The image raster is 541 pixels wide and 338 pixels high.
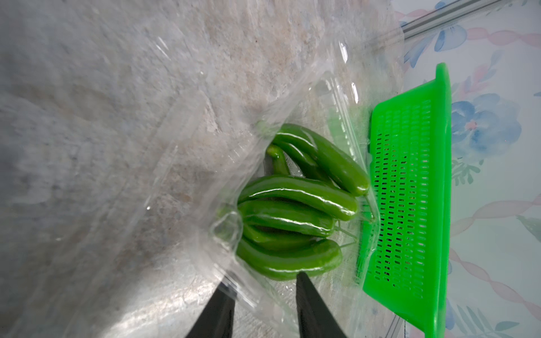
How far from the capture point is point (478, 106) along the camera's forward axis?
470mm

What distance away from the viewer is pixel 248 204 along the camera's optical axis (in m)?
0.122

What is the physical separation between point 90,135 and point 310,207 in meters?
0.127

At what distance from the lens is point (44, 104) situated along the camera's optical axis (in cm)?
7.4

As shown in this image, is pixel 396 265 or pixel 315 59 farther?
pixel 396 265

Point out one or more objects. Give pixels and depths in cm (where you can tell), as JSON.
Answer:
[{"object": "green perforated basket", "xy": [409, 190], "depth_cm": 25.3}, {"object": "clear container", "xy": [336, 96]}]

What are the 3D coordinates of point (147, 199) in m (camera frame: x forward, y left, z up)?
(0.098, 0.062, -0.014)

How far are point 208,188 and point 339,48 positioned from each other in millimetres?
248

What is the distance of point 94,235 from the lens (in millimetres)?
84

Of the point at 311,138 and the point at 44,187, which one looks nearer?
the point at 44,187

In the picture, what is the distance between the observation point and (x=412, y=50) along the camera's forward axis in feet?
1.833

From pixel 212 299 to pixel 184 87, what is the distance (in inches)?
4.10

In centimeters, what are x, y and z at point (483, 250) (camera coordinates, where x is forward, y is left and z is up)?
(46.3, -53.5, -18.0)

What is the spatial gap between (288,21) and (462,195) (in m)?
0.611

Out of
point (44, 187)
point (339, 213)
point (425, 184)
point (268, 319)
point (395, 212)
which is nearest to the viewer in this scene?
point (44, 187)

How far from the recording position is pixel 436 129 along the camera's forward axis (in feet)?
0.787

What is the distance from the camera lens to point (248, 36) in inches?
5.68

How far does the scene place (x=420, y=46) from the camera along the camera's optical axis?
1.793 feet
